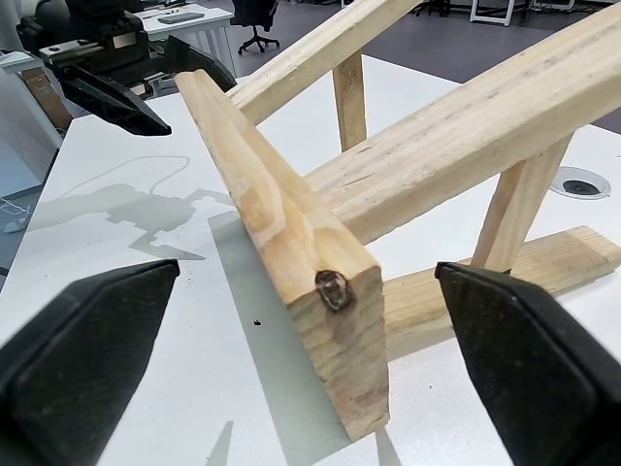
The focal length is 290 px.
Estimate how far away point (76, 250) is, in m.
0.312
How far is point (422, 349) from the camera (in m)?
0.190
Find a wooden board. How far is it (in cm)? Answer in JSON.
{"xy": [326, 279], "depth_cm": 7.3}
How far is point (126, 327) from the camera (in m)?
0.073
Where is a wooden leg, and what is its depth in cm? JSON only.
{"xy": [347, 80], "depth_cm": 22.8}
